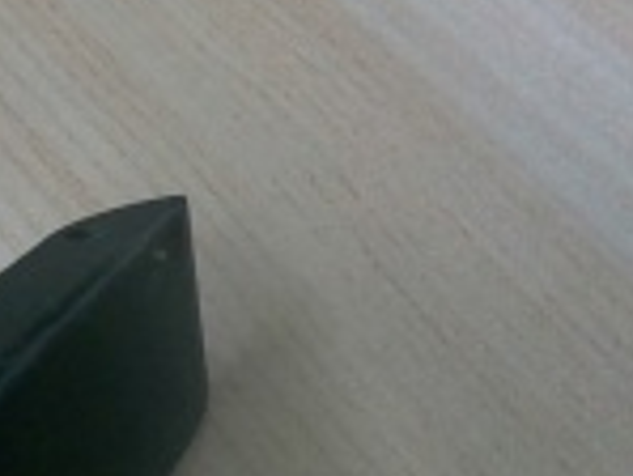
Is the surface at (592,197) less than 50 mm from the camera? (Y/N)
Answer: N
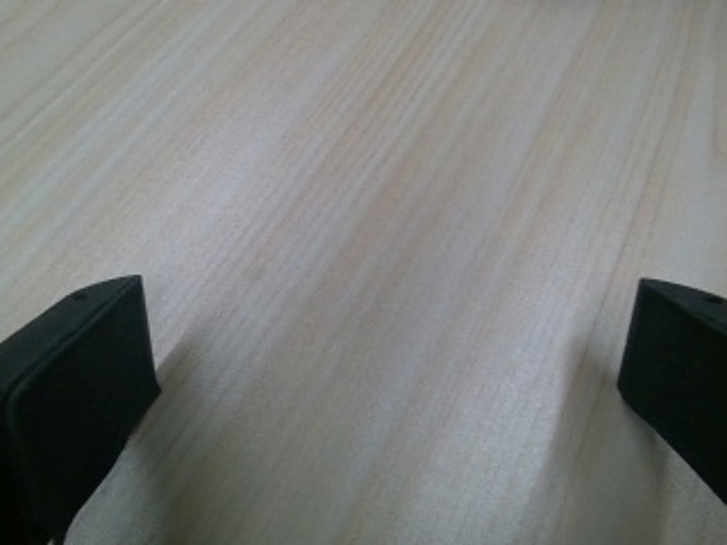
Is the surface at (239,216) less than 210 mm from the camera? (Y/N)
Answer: Y
